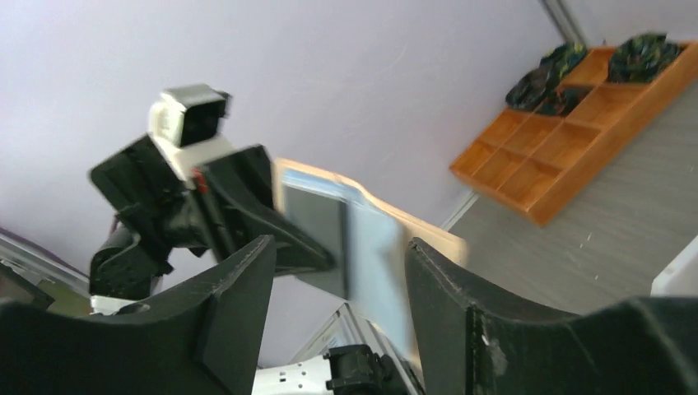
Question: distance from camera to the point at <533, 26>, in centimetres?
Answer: The depth is 73.7 cm.

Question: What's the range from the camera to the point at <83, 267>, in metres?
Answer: 0.661 m, roughly.

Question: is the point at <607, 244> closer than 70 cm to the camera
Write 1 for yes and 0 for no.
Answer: 1

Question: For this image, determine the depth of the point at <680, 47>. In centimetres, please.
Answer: It's roughly 52.5 cm from the lens.

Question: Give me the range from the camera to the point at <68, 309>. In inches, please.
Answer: 21.4 in, roughly.

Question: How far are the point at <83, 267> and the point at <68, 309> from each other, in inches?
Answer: ~5.6 in

